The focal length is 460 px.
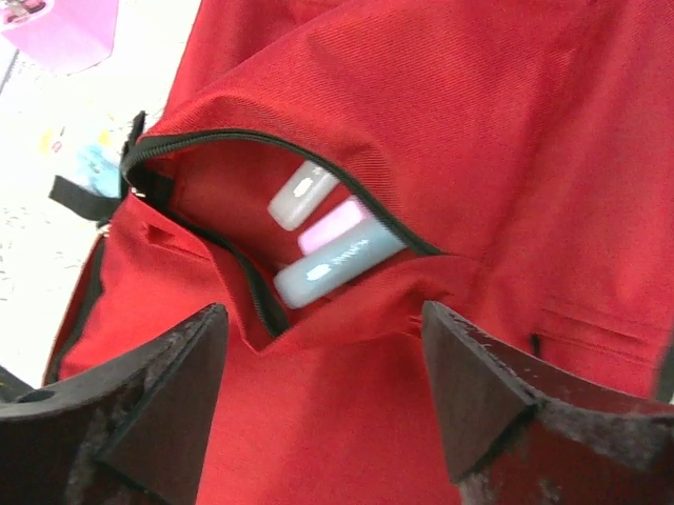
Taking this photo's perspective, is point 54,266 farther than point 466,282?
Yes

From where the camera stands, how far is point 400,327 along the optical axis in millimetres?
232

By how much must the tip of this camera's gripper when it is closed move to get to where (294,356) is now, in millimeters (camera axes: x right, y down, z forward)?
(-19, 36, 98)

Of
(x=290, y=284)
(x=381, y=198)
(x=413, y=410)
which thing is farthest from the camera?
(x=290, y=284)

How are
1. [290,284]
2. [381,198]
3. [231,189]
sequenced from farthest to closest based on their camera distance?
[231,189] → [290,284] → [381,198]

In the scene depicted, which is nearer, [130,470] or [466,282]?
[130,470]

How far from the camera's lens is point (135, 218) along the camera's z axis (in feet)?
0.954

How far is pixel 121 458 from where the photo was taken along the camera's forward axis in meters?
0.072

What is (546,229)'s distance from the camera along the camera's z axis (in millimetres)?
200

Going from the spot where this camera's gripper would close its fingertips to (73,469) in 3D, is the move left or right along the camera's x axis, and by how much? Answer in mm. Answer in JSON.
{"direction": "left", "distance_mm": 31}

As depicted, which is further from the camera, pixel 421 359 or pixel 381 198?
pixel 421 359

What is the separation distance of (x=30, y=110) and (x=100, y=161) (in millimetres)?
147

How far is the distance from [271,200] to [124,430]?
0.221m

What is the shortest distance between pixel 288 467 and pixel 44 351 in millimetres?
307

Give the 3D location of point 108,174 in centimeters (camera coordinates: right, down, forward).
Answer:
(-21.9, -7.5, 43.1)

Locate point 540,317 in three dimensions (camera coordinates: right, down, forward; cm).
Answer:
(9.3, 2.9, 20.9)

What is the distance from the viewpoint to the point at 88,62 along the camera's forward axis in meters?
0.473

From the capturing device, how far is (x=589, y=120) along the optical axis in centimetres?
20.3

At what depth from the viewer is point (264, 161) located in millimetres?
288

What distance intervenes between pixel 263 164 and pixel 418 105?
0.123 m

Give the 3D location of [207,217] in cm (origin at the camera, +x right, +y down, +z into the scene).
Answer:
(-8.2, -2.2, 28.8)

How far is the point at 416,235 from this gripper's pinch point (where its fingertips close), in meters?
0.066

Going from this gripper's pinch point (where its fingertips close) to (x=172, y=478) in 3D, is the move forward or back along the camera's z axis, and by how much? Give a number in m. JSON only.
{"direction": "back", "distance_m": 0.054}

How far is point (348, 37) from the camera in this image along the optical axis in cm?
19.8

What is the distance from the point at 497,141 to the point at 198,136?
0.130 m

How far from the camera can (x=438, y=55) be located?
0.201 metres

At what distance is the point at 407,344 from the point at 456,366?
0.128 metres
